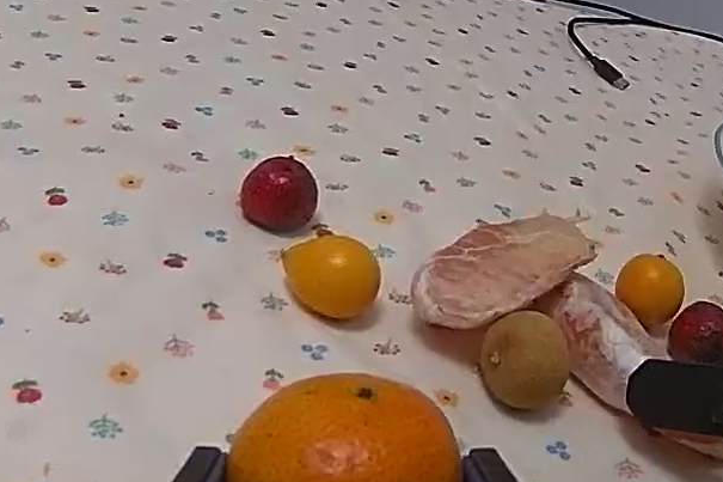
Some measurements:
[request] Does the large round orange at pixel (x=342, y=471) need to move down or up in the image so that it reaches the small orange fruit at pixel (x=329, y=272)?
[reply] Up.
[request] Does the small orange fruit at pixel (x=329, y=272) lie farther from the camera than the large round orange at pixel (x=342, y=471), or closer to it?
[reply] Farther.
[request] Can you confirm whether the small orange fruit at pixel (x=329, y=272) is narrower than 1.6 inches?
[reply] Yes.
